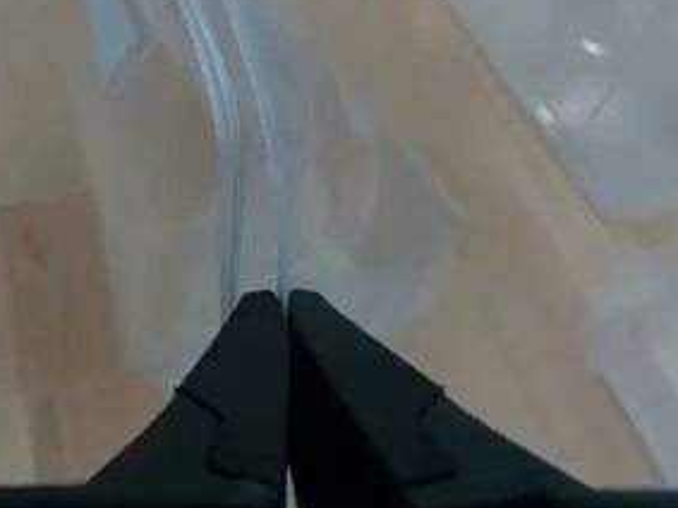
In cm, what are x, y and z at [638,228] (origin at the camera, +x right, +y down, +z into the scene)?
(12.7, -1.2, 36.3)

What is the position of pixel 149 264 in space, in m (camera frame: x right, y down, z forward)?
(-0.070, 0.004, 0.284)

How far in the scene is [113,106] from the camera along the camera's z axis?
1.037 ft

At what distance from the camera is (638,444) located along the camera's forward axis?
0.999 feet

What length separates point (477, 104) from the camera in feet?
1.236

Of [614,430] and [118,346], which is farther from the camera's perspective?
[614,430]

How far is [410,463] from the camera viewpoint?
6.5 centimetres

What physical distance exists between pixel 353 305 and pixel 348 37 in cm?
14.5

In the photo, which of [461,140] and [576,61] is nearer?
[461,140]

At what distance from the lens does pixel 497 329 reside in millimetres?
314

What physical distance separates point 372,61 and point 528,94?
3.05 inches

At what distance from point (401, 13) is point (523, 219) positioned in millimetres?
126

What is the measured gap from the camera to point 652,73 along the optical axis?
425mm

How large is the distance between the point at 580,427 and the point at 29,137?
0.234 metres

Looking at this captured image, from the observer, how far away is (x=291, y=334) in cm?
9.2

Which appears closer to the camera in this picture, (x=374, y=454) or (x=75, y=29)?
(x=374, y=454)

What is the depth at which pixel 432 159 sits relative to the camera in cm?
35.1

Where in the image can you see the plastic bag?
(226, 116)
